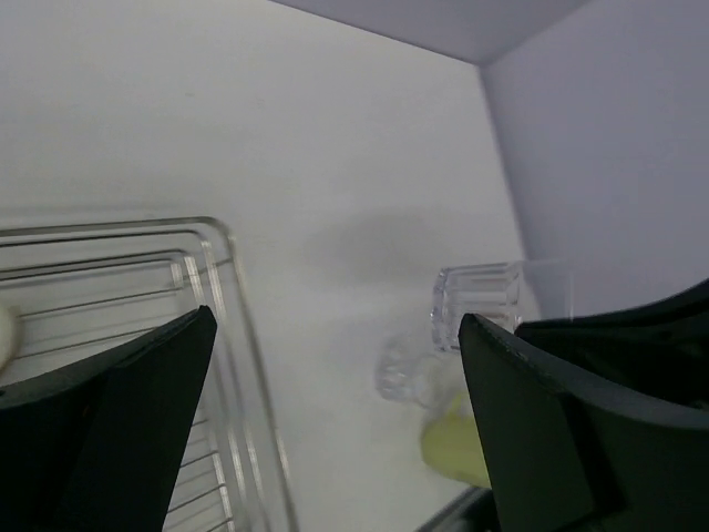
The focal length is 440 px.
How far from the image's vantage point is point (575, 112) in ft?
2.568

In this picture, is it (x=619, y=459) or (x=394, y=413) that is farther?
(x=394, y=413)

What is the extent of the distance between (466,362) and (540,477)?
5.7cm

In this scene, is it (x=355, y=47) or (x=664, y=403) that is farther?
(x=355, y=47)

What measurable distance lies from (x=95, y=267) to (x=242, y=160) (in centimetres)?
19.0

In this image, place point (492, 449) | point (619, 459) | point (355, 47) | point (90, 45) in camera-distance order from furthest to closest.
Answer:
point (355, 47) > point (90, 45) > point (492, 449) > point (619, 459)

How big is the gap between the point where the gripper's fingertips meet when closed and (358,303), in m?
0.402

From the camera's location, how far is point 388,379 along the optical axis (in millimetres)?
558

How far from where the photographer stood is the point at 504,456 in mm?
107

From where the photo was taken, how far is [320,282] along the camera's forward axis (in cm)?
52.0

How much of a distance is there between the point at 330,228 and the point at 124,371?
458mm

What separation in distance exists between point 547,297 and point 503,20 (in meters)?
0.518

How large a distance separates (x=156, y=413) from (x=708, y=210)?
82.7 centimetres

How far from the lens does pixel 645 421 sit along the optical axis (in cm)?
6.1

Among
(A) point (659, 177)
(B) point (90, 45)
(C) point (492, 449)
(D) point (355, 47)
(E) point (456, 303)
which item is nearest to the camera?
(C) point (492, 449)

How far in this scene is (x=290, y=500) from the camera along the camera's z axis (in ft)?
1.457

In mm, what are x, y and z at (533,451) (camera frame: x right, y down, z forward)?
(38, 38, 90)

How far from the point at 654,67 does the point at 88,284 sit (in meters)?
0.848

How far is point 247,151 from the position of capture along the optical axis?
48.7cm

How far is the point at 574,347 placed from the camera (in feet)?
0.832

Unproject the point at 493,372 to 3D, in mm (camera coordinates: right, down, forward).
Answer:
(38, 28, 116)

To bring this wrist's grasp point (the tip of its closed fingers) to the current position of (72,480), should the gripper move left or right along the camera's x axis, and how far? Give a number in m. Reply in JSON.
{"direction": "left", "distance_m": 0.043}

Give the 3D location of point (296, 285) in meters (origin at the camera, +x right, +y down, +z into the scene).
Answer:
(-0.065, 0.019, 0.497)

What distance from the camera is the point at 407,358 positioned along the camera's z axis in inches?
23.11

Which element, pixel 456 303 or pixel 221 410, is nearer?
pixel 456 303

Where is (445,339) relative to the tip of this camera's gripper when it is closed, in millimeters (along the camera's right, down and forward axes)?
(76, 36, 177)

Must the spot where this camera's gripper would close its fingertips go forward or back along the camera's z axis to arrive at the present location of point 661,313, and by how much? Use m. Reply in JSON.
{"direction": "forward", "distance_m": 0.086}
